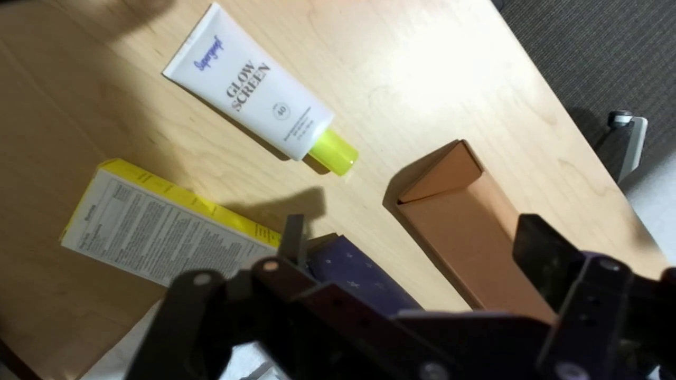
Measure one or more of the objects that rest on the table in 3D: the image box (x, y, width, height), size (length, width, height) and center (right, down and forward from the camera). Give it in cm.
- white sunscreen tube: [163, 3, 195, 172], [12.3, 5.0, 2.8], [-4.2, -5.4, 24.5] cm

